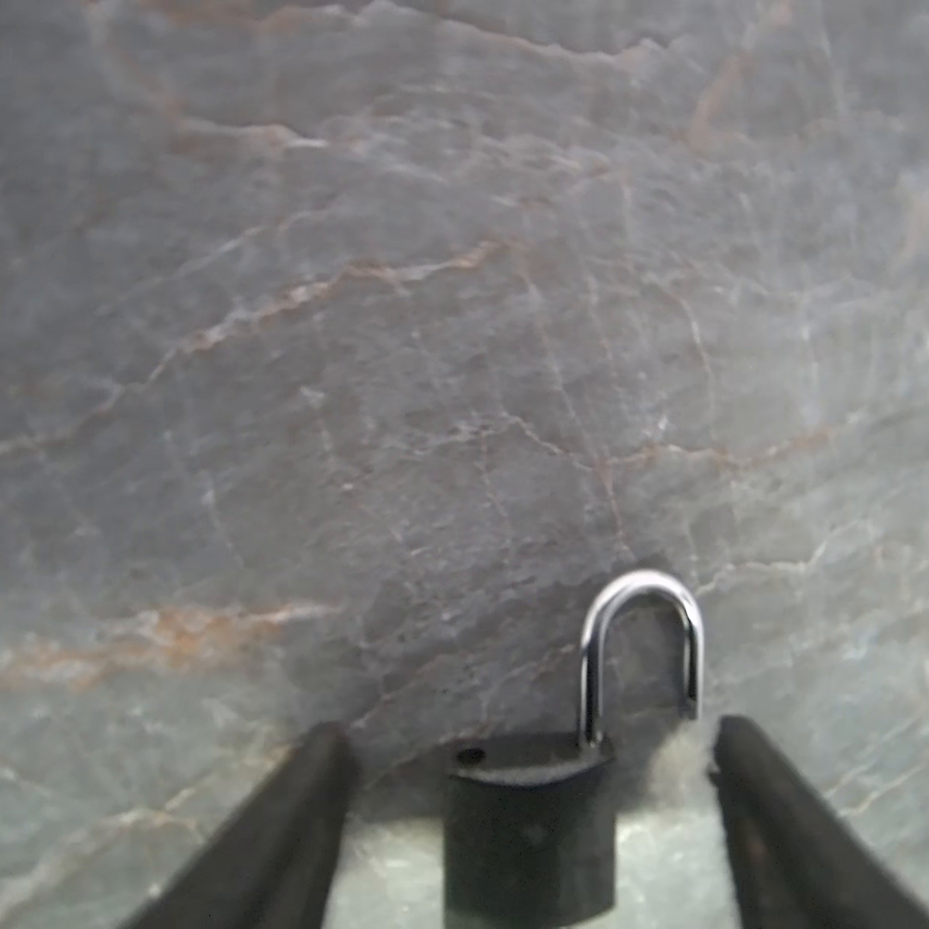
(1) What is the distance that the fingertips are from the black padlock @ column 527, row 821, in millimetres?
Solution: Something like 9 millimetres.
